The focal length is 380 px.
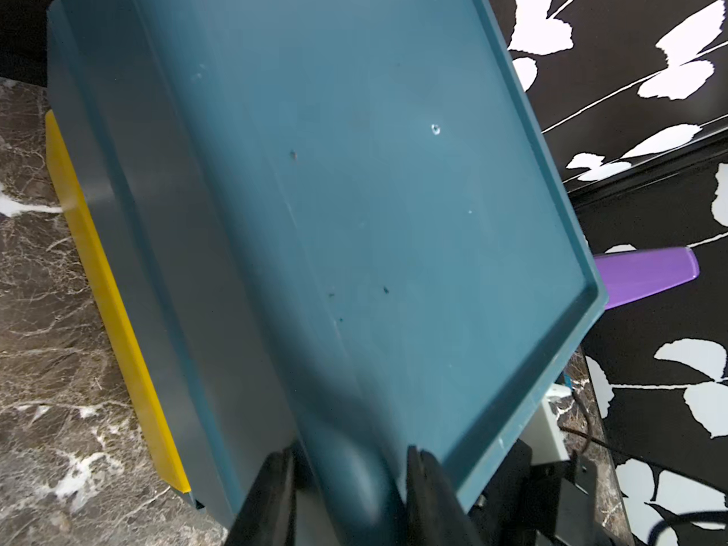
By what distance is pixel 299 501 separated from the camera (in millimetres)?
92

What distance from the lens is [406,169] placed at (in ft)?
0.438

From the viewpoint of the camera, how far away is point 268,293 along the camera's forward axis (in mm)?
86

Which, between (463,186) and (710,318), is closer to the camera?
(463,186)

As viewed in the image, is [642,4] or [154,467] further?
[642,4]

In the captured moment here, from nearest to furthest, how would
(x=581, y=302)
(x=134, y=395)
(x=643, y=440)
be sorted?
(x=581, y=302) → (x=134, y=395) → (x=643, y=440)

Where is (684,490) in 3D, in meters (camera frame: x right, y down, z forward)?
(0.516, 0.326, 0.642)

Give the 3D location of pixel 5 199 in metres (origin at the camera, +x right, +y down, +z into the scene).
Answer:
(-0.224, -0.044, 0.235)

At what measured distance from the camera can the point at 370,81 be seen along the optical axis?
0.132 metres

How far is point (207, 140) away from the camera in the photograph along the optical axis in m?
0.088

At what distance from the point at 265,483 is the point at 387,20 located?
5.94 inches

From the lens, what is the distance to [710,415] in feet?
2.022

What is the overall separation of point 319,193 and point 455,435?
0.255 feet

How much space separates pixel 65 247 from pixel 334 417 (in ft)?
0.832

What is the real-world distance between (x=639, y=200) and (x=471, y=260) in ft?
2.314

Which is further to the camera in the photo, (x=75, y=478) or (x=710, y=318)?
(x=710, y=318)

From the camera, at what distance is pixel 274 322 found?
0.284 ft

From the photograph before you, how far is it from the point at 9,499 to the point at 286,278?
0.793 ft

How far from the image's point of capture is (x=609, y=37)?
0.349 meters

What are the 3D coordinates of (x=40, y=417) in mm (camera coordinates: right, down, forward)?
(-188, 78, 226)

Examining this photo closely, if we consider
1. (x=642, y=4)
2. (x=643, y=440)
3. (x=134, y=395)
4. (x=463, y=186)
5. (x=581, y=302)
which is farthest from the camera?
(x=643, y=440)

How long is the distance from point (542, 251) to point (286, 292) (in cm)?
14.2

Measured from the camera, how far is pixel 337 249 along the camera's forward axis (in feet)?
0.346
